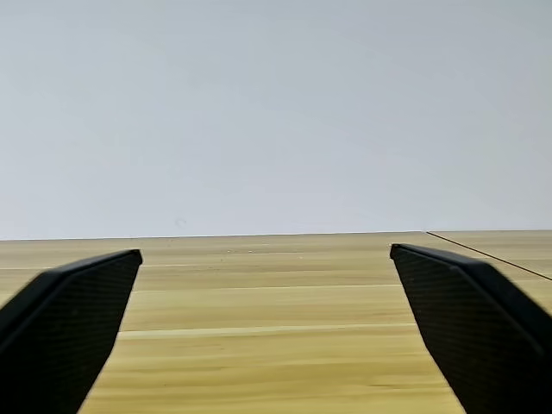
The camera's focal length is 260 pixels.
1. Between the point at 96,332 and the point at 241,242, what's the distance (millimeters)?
521 mm
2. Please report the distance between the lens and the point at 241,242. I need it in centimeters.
Its depth is about 59 cm.
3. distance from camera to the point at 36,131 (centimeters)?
Maybe 62 cm.
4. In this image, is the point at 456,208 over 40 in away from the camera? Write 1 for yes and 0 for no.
0
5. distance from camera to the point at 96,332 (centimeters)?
7 cm.
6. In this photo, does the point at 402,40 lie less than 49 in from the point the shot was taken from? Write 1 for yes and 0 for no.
1
